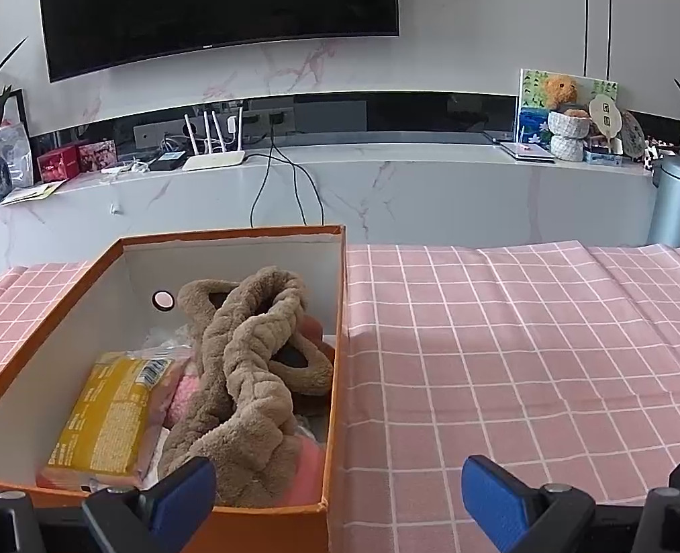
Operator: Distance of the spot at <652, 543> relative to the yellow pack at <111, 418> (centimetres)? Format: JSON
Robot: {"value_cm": 32.0}
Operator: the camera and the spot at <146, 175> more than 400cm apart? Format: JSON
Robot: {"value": false}
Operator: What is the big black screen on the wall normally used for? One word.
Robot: Watching
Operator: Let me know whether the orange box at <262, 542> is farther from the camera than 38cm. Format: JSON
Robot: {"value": false}
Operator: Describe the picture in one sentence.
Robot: Two blue-padded grippers are in front of an open orange-edged box holding a fluffy brown item and a yellow pack, on a pink cloth-covered table, with a TV and a marble-look shelf behind.
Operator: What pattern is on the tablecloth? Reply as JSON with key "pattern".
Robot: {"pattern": "grid"}
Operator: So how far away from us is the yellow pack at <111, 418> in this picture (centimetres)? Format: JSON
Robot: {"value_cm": 30.2}
